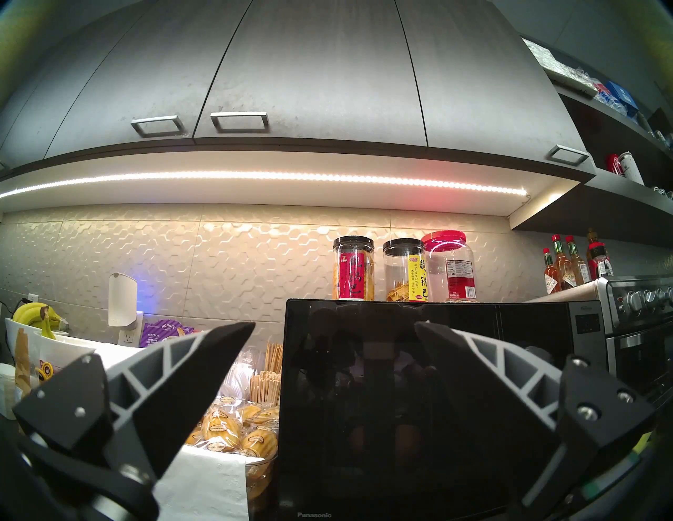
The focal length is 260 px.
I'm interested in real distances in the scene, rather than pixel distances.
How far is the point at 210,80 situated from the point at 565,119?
886mm

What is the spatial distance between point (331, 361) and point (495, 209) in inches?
30.16

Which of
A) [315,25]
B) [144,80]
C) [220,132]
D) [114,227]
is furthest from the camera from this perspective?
[114,227]

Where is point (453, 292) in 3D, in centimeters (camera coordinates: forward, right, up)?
(60.8, 28.6, -8.1)

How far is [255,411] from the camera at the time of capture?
1.355 ft

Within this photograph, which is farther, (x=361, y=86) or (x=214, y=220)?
(x=214, y=220)

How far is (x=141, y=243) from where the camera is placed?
74.8 cm

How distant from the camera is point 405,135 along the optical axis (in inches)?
19.00

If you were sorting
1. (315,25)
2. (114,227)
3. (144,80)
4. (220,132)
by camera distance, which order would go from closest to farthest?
(220,132) → (144,80) → (315,25) → (114,227)

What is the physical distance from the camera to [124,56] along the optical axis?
1.808ft

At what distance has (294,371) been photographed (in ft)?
0.97

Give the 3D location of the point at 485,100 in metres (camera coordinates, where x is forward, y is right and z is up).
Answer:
(0.531, 0.347, 0.369)

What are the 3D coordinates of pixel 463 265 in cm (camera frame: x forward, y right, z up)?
(62.1, 32.0, -1.5)

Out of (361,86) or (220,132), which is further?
(361,86)

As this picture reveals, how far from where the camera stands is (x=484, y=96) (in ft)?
1.75

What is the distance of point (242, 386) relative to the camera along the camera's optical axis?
0.48 meters

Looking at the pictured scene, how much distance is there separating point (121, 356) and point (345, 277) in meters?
0.52

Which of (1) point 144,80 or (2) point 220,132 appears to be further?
(1) point 144,80

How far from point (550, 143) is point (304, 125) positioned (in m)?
0.56

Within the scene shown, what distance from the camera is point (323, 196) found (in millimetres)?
731

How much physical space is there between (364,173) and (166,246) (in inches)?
25.03

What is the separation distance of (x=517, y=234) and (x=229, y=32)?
1072 millimetres

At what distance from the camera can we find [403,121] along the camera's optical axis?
49.3cm
